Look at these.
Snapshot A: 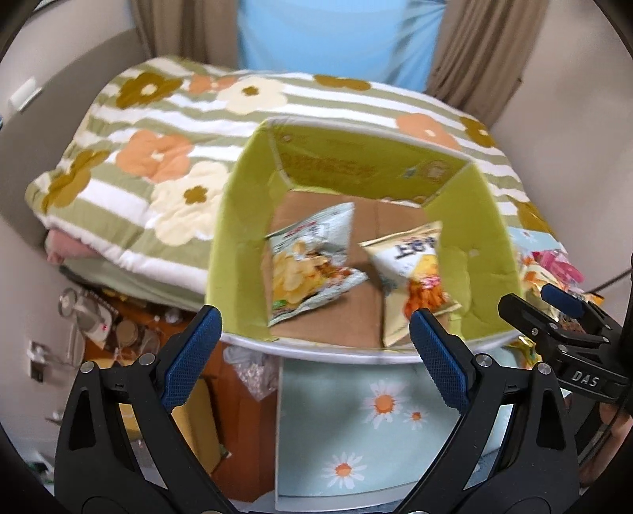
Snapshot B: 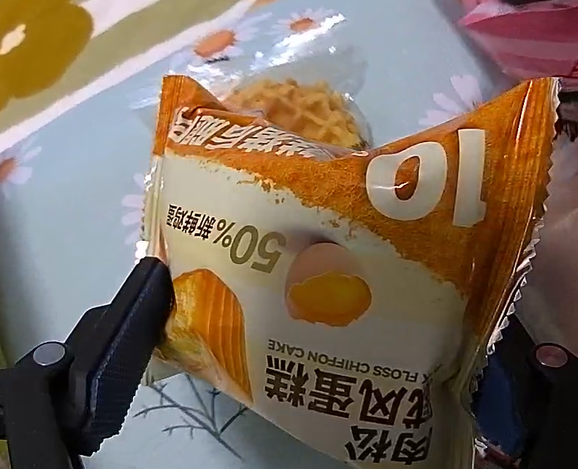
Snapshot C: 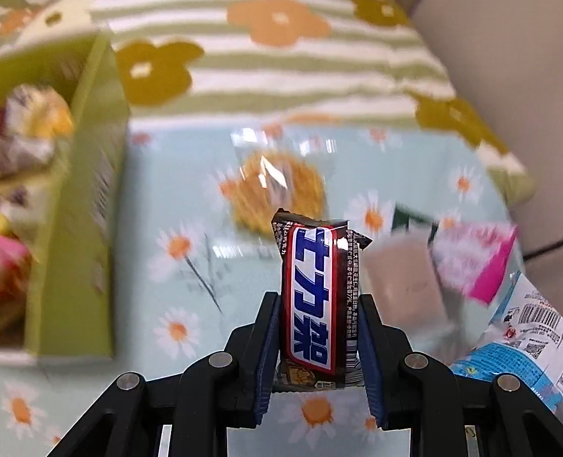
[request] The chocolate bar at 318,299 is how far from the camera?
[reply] Roughly 4.1 inches
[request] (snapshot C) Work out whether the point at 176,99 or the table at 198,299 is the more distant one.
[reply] The point at 176,99
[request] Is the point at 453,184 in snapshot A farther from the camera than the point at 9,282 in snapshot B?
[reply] Yes
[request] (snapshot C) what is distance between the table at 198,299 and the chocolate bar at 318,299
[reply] Roughly 6.9 inches
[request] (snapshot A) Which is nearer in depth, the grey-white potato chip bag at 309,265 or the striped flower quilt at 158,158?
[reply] The grey-white potato chip bag
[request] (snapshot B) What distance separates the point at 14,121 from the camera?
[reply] Roughly 18.3 inches
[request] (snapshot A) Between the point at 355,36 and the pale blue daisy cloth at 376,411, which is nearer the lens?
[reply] The pale blue daisy cloth at 376,411
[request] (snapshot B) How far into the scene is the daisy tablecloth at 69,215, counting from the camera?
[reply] Roughly 8.6 inches
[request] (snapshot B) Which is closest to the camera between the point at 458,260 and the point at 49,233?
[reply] The point at 458,260
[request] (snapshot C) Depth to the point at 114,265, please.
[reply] Roughly 10.0 inches
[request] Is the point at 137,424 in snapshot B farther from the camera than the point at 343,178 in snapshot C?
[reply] No
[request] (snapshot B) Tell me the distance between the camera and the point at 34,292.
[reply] Roughly 8.3 inches
